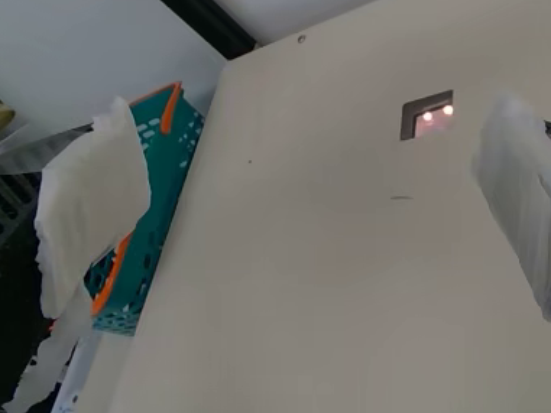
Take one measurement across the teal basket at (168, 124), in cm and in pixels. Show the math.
Physical span ≈ 36.9 cm
Edge pixels: (109, 330), (175, 84)
Apparent span = √((175 - 109)² + (330 - 84)²) = 255 px
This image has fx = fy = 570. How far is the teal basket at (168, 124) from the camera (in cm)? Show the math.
Depth = focal length × physical span / apparent span = 570 × 36.9 / 255 = 82.5 cm
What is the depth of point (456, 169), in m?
0.549
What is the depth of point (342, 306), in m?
0.543
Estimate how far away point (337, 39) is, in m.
0.774
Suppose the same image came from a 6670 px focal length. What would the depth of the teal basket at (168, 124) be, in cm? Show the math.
Depth = focal length × physical span / apparent span = 6670 × 36.9 / 255 = 965.2 cm
